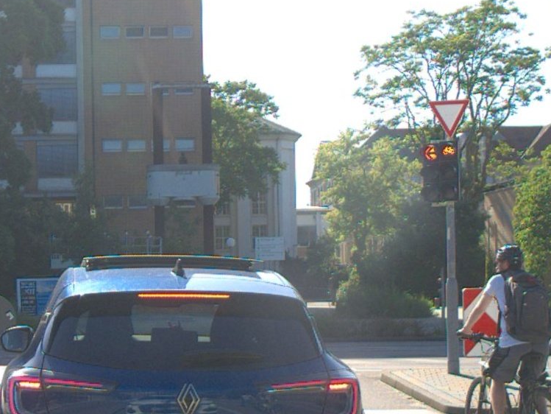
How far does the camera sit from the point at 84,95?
7914cm

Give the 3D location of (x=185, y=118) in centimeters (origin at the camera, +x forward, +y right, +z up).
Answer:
(7997, -606, 565)

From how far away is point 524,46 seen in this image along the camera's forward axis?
71.5 metres

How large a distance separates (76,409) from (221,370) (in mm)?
625

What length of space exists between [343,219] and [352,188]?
385 centimetres

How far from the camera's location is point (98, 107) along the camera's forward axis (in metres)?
79.3

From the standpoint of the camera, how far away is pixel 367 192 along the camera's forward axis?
3042 inches

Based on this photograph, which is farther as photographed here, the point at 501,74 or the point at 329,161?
the point at 329,161

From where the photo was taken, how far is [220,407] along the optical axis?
4.79 meters

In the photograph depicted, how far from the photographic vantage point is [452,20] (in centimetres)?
7157

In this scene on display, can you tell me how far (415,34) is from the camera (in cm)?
6742

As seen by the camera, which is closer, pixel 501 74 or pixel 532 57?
pixel 501 74

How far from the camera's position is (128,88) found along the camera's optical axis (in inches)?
3136

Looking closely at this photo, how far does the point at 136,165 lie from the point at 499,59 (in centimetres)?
2415

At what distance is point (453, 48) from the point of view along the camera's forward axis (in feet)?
226

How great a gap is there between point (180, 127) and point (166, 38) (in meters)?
5.77

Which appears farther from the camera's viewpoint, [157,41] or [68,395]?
[157,41]

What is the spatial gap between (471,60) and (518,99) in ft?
13.7

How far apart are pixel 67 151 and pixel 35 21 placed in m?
24.4

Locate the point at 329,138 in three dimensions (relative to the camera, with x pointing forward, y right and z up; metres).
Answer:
(79.12, 3.49, 4.31)

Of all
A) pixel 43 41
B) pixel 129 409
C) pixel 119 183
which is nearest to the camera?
pixel 129 409

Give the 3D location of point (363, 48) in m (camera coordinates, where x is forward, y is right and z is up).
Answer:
(69.84, 5.00, 8.71)

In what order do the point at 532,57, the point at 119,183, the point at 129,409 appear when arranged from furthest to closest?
the point at 119,183 → the point at 532,57 → the point at 129,409
